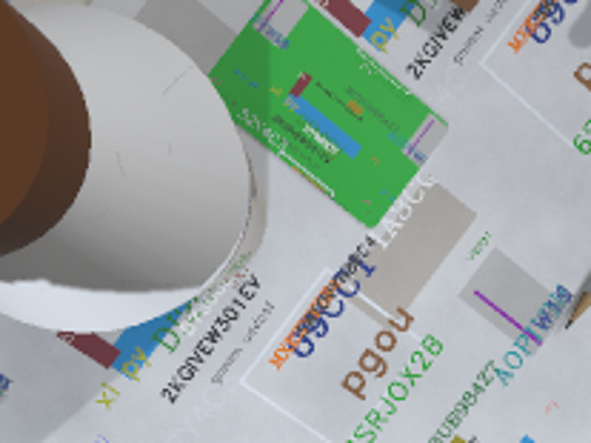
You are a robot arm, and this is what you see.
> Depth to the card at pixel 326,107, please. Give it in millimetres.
254 mm
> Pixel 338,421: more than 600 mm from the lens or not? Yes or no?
no
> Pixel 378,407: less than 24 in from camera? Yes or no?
yes
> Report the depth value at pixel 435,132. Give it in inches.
10.0 in
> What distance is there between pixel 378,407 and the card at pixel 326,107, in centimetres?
12.5 cm
